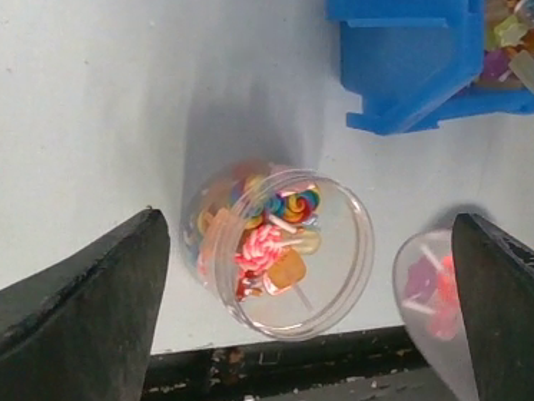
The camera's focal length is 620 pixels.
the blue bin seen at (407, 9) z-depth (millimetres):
286
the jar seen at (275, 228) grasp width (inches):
3.8
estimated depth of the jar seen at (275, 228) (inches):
12.4
